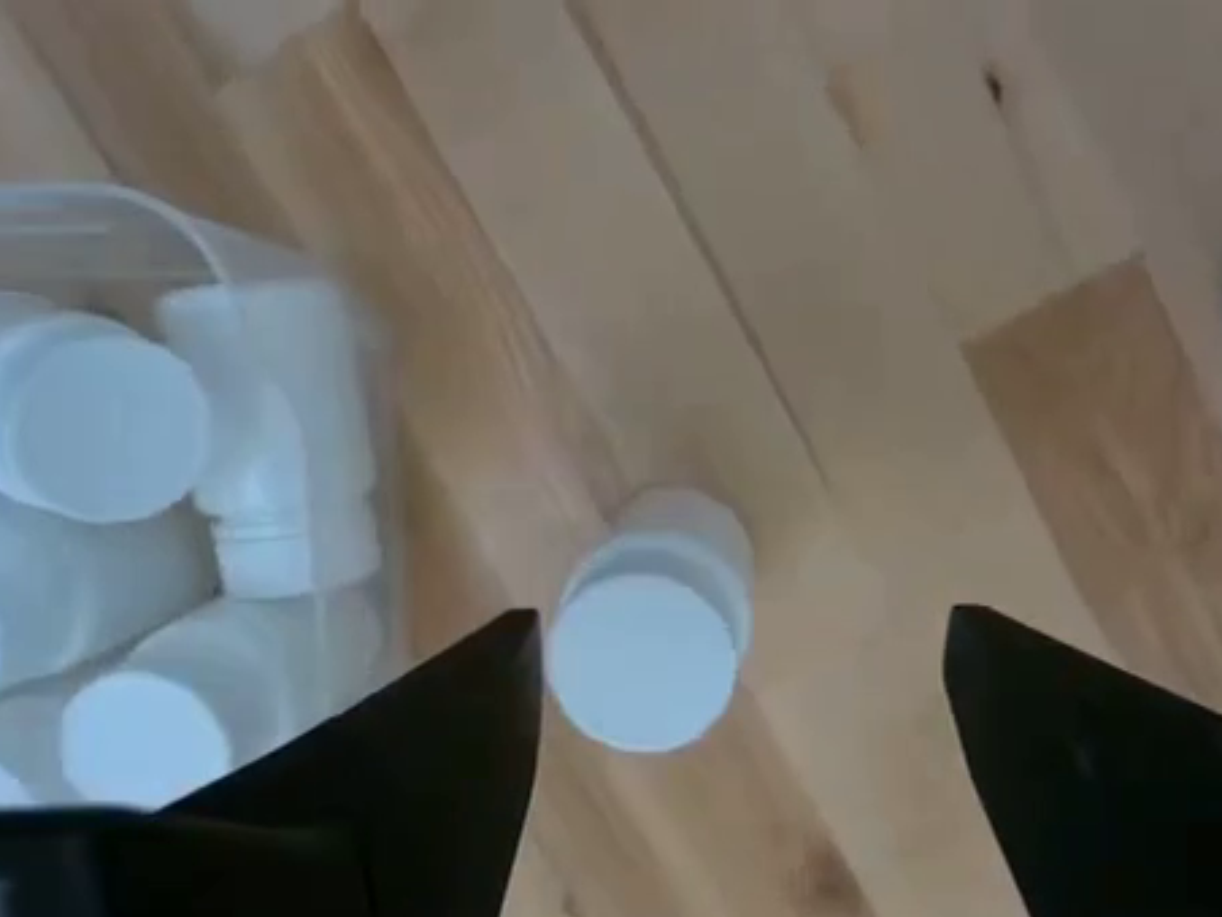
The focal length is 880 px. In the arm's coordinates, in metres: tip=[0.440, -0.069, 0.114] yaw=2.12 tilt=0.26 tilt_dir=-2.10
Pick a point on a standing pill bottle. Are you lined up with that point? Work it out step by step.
Standing pill bottle: at (647, 645)
Spot straight below the gripper: (772, 515)
Gap right in the picture ≈ -0.021 m
Gap up in the picture ≈ -0.015 m
Picture right, in the arm's axes = (cos(yaw), sin(yaw)) = (cos(2.12), sin(2.12)) = (-0.522, 0.853)
Picture up, in the arm's axes = (-sin(yaw), cos(yaw)) = (-0.853, -0.522)
Move = gap right × picture right + gap up × picture up = -0.021 × (-0.522, 0.853) + (-0.015) × (-0.853, -0.522) = (0.024, -0.010) m
New position = tip + move = (0.440, -0.069) + (0.024, -0.010) = (0.464, -0.079) m
Length of the move = √(0.024² + (-0.010)²) = 0.026 m
Lined up (within 0.02 m)? 0.026 ≥ 0.02, so no
